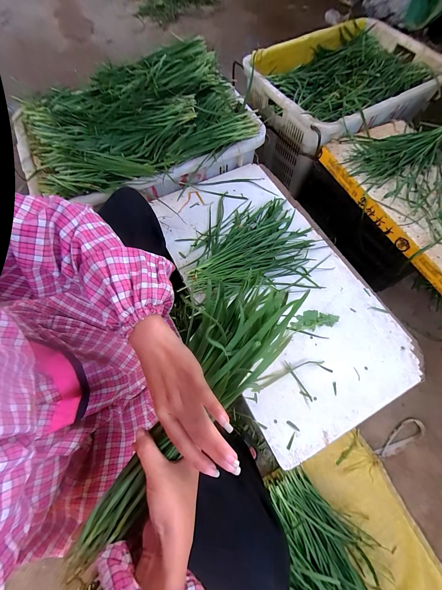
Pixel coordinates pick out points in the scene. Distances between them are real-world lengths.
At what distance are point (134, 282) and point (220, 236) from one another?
1.246 ft

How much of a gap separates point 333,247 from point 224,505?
0.577 meters

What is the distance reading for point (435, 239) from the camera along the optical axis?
0.585 metres

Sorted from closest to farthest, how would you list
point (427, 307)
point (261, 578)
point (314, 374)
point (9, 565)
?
point (9, 565), point (261, 578), point (314, 374), point (427, 307)

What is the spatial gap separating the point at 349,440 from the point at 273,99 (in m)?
1.062

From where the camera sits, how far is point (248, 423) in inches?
26.32

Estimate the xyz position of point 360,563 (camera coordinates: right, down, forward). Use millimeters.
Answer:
(338, 647, 554)

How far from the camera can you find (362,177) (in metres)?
0.671

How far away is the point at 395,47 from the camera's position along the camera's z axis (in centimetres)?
84.1

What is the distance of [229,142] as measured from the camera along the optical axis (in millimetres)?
614

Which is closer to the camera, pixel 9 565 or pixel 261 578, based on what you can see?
pixel 9 565

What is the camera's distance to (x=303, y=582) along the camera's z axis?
1.619 feet

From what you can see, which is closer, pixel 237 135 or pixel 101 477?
pixel 101 477

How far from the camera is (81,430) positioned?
0.301 meters

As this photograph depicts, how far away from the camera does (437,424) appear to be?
67.4cm

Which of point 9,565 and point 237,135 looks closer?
point 9,565

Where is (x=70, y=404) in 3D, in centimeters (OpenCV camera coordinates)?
(-19.8, 14.3, 30.1)

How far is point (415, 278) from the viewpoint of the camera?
849 millimetres

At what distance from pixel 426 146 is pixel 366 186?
0.742 ft

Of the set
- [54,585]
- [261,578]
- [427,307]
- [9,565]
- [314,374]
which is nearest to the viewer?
[9,565]

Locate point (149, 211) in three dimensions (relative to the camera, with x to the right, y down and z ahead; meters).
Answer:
(-0.156, -0.182, 0.499)

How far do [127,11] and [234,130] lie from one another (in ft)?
4.756
